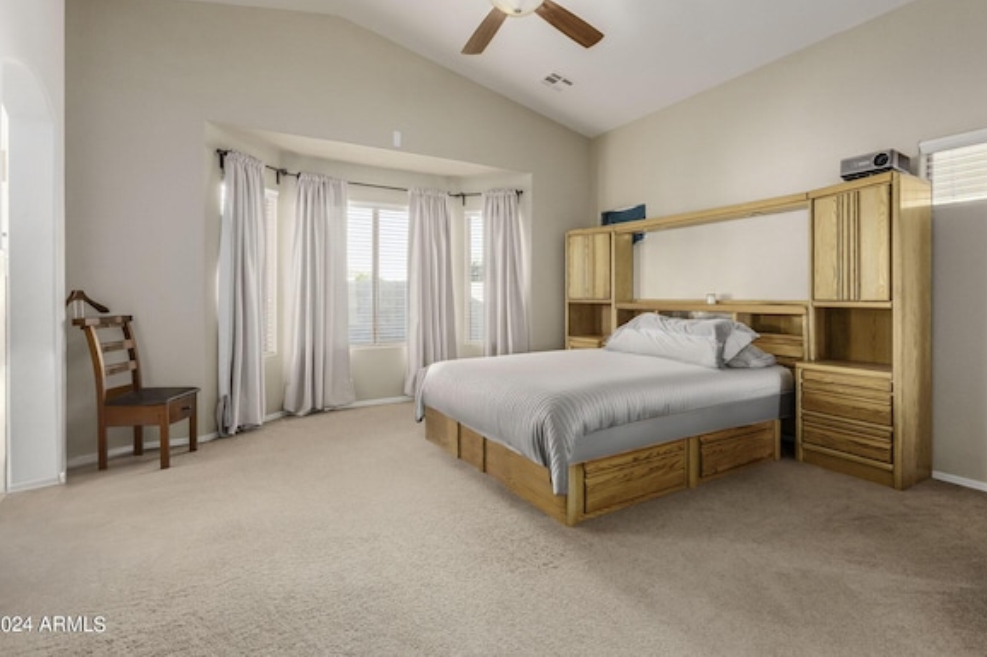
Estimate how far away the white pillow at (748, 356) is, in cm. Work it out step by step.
Endpoints: (727, 362), (776, 361)
True size ≈ 36.2 cm
Apparent size = sqrt((776 - 727)^2 + (362 - 361)^2) = 49 px
Focal length ≈ 500 px
Depth = focal length * true size / apparent size = 500 * 36.2 / 49 = 369.4 cm
